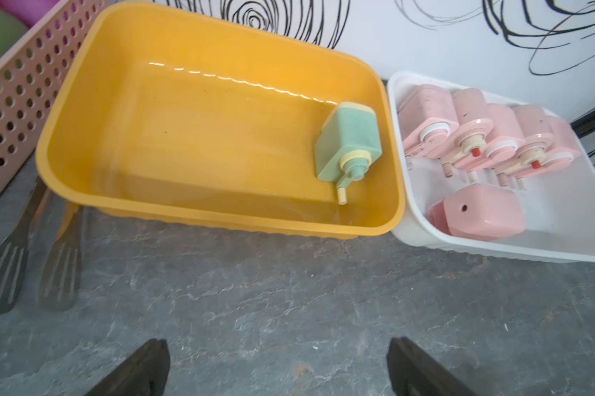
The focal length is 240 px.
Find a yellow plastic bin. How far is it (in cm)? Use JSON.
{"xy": [195, 103], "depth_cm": 32.6}
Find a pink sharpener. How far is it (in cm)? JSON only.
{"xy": [480, 213], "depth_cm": 27.6}
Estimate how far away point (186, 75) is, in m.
0.335
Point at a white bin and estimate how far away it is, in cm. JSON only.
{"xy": [546, 197], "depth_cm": 41.1}
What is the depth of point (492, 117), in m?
0.323
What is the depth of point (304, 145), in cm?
34.4
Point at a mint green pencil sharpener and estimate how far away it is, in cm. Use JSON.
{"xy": [348, 148], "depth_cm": 26.4}
